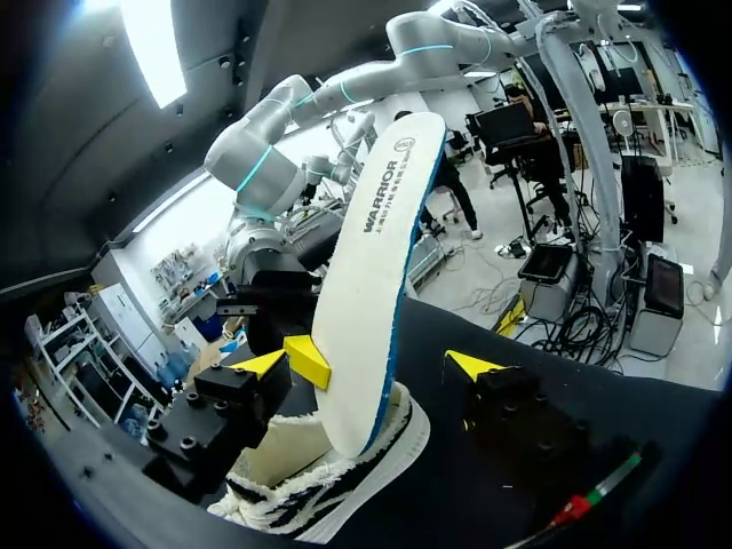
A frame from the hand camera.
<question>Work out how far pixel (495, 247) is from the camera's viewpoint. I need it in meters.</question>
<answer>approximately 1.805 m</answer>
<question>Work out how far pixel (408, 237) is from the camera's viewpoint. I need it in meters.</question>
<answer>approximately 0.117 m</answer>
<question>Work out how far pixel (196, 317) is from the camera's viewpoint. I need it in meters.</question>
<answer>approximately 3.533 m</answer>
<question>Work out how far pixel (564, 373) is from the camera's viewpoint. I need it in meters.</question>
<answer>approximately 0.151 m</answer>
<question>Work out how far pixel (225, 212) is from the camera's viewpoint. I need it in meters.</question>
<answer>approximately 3.928 m</answer>
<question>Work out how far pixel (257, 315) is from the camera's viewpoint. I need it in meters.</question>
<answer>approximately 0.203 m</answer>
